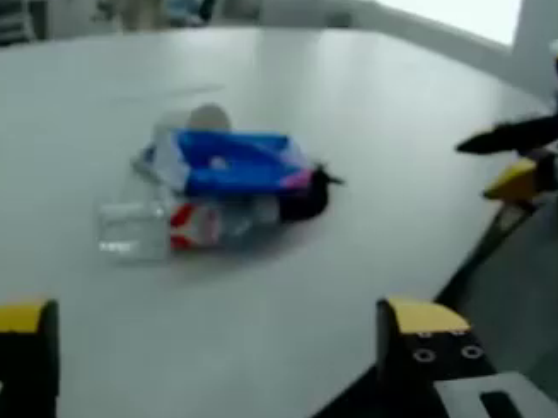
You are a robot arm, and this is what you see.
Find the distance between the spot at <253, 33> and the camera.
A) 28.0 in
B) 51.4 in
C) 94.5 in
B)
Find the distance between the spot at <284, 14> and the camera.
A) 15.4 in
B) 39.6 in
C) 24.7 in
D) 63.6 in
D)
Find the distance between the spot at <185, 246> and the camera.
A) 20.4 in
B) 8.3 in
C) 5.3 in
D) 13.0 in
D)
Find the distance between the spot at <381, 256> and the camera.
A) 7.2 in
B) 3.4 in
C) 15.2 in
C)
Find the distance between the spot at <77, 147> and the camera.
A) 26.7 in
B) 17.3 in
B)
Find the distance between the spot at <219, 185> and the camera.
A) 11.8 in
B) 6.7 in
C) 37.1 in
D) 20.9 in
A)
